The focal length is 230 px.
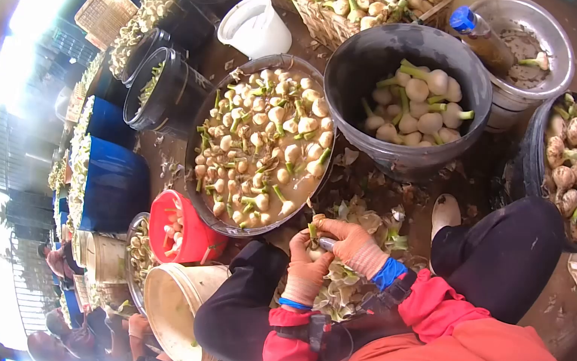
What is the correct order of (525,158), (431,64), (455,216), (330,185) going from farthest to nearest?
(330,185) > (455,216) > (431,64) > (525,158)

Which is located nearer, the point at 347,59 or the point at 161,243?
the point at 347,59

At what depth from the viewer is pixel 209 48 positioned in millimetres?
1307

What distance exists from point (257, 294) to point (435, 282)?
14.30 inches

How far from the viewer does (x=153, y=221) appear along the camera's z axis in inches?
31.96

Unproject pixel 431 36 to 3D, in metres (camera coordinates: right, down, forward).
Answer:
(0.294, -0.302, 0.351)

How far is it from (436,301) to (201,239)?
68.8 cm

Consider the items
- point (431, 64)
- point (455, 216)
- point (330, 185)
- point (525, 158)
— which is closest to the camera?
point (525, 158)

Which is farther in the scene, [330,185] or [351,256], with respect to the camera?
[330,185]

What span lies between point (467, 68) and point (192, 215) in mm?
865

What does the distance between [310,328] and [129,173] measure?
1266 mm

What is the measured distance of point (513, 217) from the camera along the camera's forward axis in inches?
7.60

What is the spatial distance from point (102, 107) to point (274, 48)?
1.542 metres

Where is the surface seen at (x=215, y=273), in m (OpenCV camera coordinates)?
(-0.222, 0.278, 0.640)

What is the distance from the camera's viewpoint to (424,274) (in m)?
0.313

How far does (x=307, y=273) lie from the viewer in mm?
374

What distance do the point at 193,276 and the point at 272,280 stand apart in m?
0.213

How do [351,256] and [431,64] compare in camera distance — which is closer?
[351,256]

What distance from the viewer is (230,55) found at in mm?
1269

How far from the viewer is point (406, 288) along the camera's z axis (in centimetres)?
30.4

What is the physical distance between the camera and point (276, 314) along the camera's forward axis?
13.68 inches

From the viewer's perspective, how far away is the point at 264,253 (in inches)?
23.56

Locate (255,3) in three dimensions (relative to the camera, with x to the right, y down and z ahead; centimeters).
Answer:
(-16.6, -76.8, 79.9)
